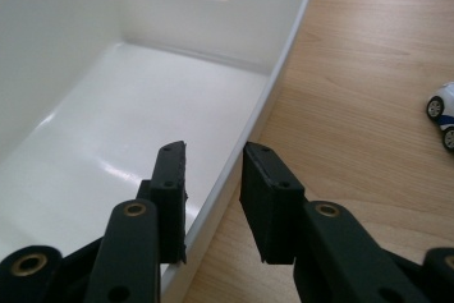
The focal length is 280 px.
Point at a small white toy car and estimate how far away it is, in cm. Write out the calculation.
Pixel: (446, 114)
Edges: (443, 85), (443, 146)
Span in pixels = 146 - 85 = 61 px
Physical span ~ 4.3 cm
Depth = focal length * physical span / span in pixels = 280 * 4.3 / 61 = 19.7 cm
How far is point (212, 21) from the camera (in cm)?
24.3
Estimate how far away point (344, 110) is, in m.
0.214
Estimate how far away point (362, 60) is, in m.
0.240
